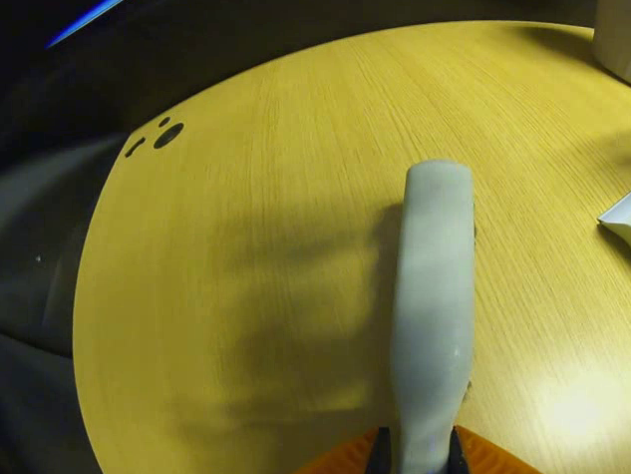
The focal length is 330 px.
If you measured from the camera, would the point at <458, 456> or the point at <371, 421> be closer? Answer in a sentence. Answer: In the depth comparison of the point at <458, 456> and the point at <371, 421>, the closer one is the point at <458, 456>.
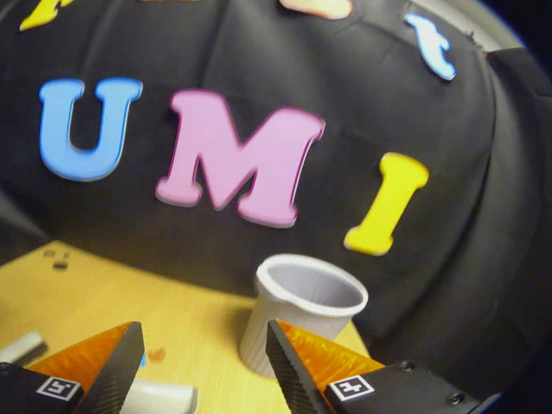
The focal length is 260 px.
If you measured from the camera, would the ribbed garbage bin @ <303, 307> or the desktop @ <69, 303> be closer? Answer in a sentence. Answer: In the depth comparison of the ribbed garbage bin @ <303, 307> and the desktop @ <69, 303>, the closer one is the ribbed garbage bin.
